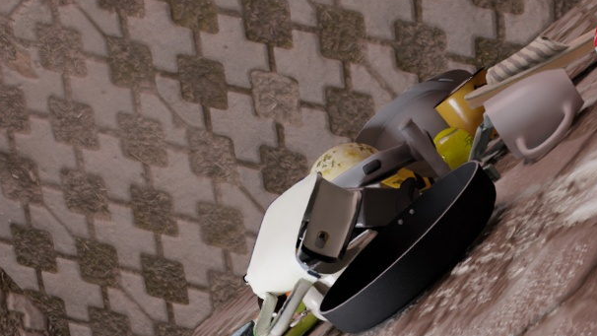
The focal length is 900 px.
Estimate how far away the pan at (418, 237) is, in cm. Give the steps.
Opposite edges: (330, 323), (492, 180)
True size ≈ 22.0 cm
Size in pixels = √((492 − 330)² + (323 − 180)²) = 216 px
Distance = focal length × true size / size in pixels = 900 × 22.0 / 216 = 91.7 cm
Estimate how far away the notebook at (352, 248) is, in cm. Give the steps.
Opposite edges: (242, 280), (375, 232)
True size ≈ 21.5 cm
Size in pixels = √((375 − 242)² + (280 − 232)²) = 141 px
Distance = focal length × true size / size in pixels = 900 × 21.5 / 141 = 137.2 cm
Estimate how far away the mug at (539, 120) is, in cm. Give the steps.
Opposite edges: (500, 138), (577, 89)
True size ≈ 9.5 cm
Size in pixels = √((577 − 500)² + (138 − 89)²) = 91 px
Distance = focal length × true size / size in pixels = 900 × 9.5 / 91 = 94.0 cm
